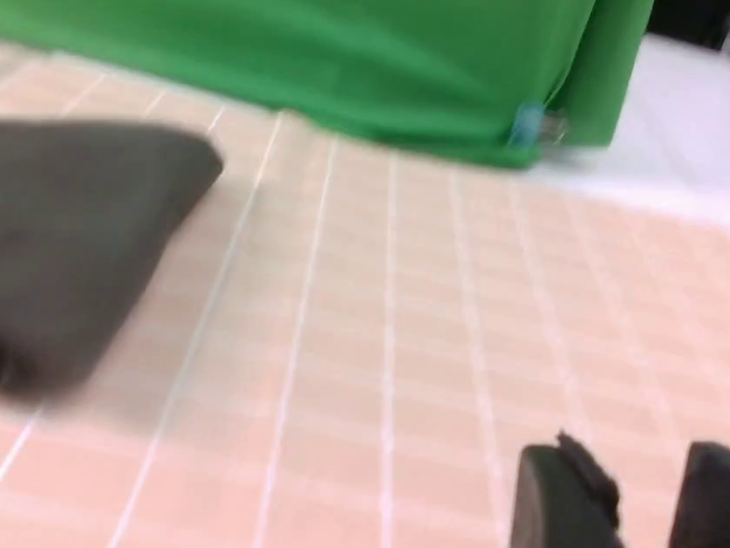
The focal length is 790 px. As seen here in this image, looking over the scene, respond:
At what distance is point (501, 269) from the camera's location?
518mm

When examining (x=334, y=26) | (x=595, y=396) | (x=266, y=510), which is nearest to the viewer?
(x=266, y=510)

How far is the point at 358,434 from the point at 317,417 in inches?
0.80

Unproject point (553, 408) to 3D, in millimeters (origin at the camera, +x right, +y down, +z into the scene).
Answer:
(95, 68, 403)

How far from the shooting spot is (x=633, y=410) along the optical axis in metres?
0.420

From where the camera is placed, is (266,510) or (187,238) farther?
(187,238)

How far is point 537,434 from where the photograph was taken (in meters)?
0.383

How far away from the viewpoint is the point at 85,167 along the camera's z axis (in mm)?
464

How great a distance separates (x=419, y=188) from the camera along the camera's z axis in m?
0.600

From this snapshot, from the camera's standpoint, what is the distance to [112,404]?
0.324 m

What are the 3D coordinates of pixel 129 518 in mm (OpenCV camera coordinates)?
(-84, 88, 279)

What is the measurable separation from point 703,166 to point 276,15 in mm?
470

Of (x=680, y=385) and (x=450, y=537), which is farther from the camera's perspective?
(x=680, y=385)

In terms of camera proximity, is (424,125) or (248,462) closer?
(248,462)

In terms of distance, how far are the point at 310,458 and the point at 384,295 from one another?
14.8 cm

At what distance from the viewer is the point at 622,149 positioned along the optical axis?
81.6cm

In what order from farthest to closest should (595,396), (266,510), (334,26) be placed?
(334,26) > (595,396) > (266,510)

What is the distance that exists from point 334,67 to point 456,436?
369 mm

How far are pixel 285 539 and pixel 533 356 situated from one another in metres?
0.201

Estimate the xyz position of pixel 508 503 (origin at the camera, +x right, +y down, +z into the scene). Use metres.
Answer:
(0.061, 0.098, 0.336)

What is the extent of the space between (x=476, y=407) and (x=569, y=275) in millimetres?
179

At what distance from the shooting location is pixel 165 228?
0.444 metres

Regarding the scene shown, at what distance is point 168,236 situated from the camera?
446 mm
